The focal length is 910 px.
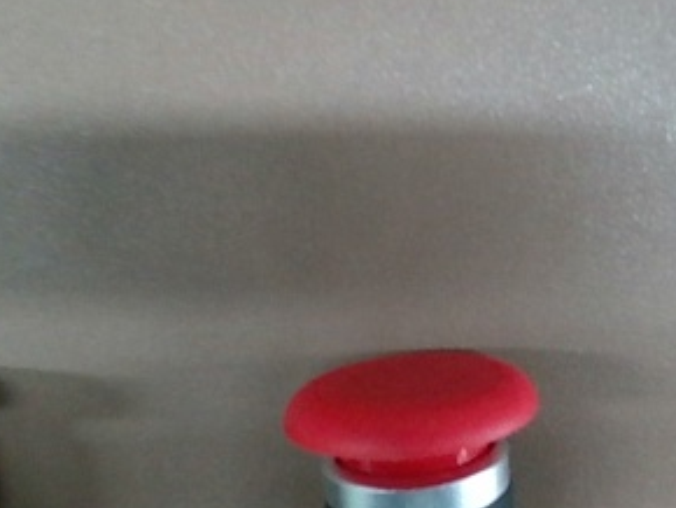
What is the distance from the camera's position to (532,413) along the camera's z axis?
141 mm

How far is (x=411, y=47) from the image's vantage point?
15.3cm

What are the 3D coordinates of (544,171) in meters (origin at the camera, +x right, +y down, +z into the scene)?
(0.035, -0.014, 0.151)

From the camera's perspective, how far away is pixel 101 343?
6.55 inches

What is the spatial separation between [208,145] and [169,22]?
2.1 centimetres

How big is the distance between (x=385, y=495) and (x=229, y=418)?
42 mm

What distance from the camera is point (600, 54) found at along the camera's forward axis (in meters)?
0.148

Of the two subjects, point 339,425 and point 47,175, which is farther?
point 47,175

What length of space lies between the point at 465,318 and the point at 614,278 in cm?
2.7

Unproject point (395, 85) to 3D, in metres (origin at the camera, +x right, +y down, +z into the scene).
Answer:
(0.010, -0.028, 0.154)

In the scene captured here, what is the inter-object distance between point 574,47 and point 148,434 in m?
0.100

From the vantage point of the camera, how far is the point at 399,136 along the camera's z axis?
15.5cm

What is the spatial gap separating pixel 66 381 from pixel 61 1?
0.065 meters

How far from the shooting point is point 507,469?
0.139 metres

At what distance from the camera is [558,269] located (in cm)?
15.3

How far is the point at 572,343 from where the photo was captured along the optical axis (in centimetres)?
15.4

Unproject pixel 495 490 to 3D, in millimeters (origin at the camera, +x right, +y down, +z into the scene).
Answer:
(24, 36, 135)

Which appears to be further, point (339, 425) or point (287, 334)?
point (287, 334)

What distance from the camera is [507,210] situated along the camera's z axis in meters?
0.153
